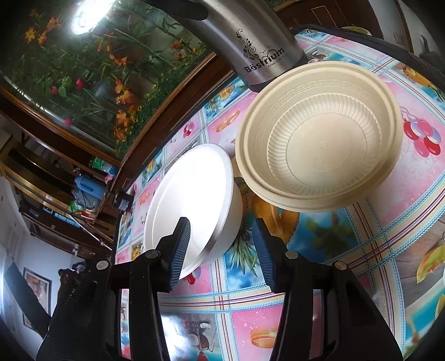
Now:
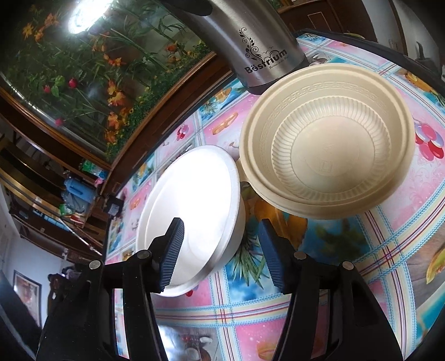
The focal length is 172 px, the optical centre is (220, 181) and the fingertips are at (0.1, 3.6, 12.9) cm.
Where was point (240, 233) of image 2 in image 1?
[236, 226]
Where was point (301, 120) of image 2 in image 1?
[297, 117]
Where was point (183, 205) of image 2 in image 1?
[186, 199]
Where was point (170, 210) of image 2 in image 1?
[175, 206]
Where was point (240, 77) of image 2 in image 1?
[241, 76]
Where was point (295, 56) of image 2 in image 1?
[293, 54]
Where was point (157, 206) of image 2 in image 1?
[163, 202]
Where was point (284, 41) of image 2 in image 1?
[281, 40]
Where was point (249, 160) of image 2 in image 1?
[244, 158]
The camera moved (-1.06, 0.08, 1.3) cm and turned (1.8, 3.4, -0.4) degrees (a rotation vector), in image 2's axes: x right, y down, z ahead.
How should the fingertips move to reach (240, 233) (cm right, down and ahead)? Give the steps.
Same point in image 1: (236, 226)
Lens distortion: too large to triangulate
Estimated depth ~ 12.4 cm
Right of the camera ~ 1.5 cm
Down from the camera ~ 3.9 cm
From the fingertips = (right, down, depth) - fingertips = (1.5, 3.9, 12.4) - (0.1, 3.6, 12.9) = (1.4, 0.3, -0.5) cm
Between the fingers? yes
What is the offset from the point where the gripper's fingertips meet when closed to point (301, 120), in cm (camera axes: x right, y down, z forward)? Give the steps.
Same point in image 1: (297, 117)
Lens distortion: too large to triangulate
Estimated depth ~ 15.2 cm
Right of the camera ~ 8.2 cm
Down from the camera ~ -6.2 cm
From the fingertips = (right, down, depth) - fingertips = (8.2, -6.2, 15.2) - (0.1, 3.6, 12.9) = (8.1, -9.8, 2.3) cm
Between the fingers? no
